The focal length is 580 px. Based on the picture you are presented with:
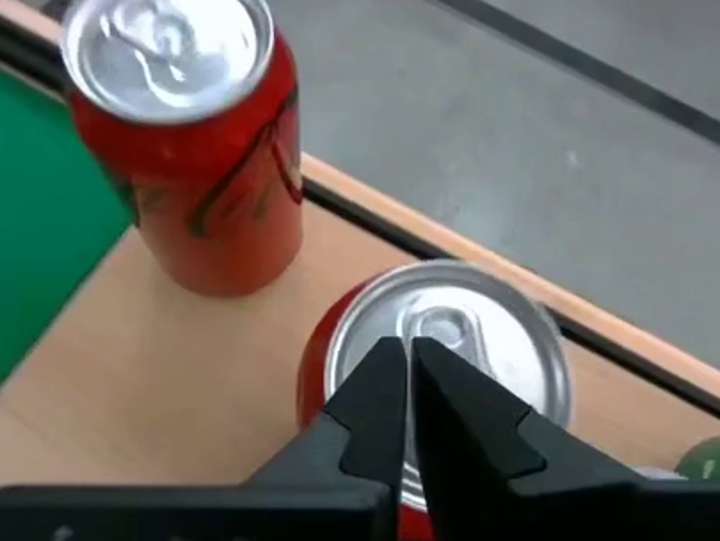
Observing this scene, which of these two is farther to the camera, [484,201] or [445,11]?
[445,11]

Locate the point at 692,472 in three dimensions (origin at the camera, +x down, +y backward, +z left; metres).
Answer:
(0.079, -0.224, -0.131)

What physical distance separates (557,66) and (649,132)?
0.279 meters

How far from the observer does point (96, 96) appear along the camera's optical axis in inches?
5.49

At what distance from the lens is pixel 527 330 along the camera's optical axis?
127mm

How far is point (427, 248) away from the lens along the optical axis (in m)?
0.275

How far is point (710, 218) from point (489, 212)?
0.522m

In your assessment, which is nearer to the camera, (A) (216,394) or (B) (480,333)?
(B) (480,333)

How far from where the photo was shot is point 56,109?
326 mm

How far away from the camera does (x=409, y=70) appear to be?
55.51 inches

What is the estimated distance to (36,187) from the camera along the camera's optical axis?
307 millimetres

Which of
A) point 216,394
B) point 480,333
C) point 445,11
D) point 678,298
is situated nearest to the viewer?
point 480,333

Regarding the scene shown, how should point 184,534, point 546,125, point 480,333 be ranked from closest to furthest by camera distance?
point 184,534
point 480,333
point 546,125

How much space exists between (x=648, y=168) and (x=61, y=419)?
1414 millimetres

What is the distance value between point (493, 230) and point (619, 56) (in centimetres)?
63.9

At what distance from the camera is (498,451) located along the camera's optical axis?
6.4 centimetres

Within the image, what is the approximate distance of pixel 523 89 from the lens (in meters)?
1.412

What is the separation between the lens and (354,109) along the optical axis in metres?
1.353

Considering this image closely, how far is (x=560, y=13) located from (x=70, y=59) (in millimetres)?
1627

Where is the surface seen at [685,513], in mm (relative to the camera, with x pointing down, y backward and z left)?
(15, -35, -20)

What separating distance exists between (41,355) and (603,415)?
0.764ft

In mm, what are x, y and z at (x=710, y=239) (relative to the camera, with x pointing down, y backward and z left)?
(-70, -1292, -794)

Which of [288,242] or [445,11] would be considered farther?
[445,11]
